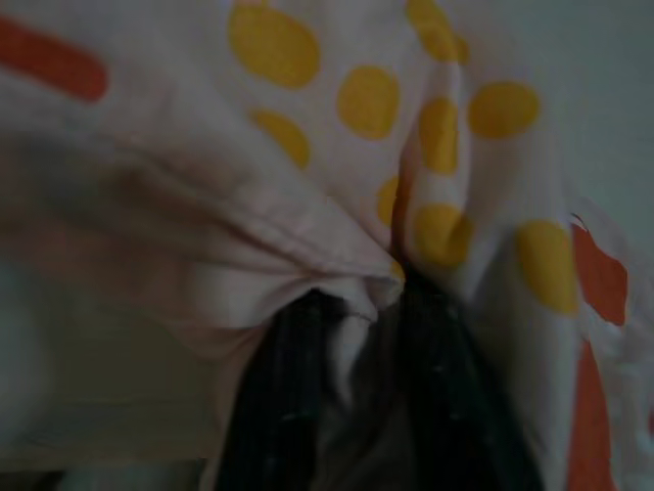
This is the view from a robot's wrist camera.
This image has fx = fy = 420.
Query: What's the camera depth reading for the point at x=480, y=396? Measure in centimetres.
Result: 6.6
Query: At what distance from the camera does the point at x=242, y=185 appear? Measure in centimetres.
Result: 6.9
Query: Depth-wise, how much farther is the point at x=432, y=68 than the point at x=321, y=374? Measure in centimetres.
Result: 2.0
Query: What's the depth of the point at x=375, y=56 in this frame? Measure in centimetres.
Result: 9.1
